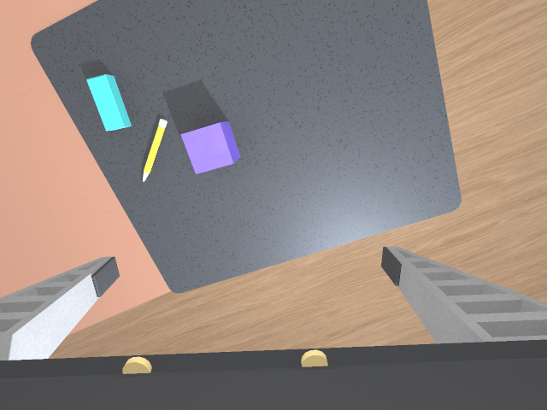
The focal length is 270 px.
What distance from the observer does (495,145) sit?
3.929 ft

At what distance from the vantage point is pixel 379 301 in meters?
1.494

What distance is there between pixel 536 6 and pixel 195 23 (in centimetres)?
143.0

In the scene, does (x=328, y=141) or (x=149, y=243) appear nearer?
(x=328, y=141)

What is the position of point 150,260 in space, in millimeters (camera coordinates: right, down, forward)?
(-173, 79, 382)

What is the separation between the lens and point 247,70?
29.4 centimetres

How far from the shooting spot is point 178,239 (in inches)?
14.40

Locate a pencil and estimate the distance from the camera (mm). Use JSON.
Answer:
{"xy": [154, 148], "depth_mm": 319}

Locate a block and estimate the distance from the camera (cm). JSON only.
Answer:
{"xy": [108, 102], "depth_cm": 29.6}

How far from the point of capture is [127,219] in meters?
0.362

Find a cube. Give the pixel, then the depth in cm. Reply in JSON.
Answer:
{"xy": [211, 147], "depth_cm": 28.0}

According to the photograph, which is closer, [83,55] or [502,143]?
[83,55]

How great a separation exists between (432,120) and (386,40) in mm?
98

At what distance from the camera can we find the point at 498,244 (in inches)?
53.02

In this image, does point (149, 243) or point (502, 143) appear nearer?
point (149, 243)

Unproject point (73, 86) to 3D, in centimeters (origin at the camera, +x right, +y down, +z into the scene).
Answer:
(-22.9, -13.5, 30.9)

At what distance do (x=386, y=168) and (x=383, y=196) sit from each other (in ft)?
0.111

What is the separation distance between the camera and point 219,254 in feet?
1.212

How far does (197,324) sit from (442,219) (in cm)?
145.8

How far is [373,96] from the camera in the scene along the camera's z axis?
0.295m
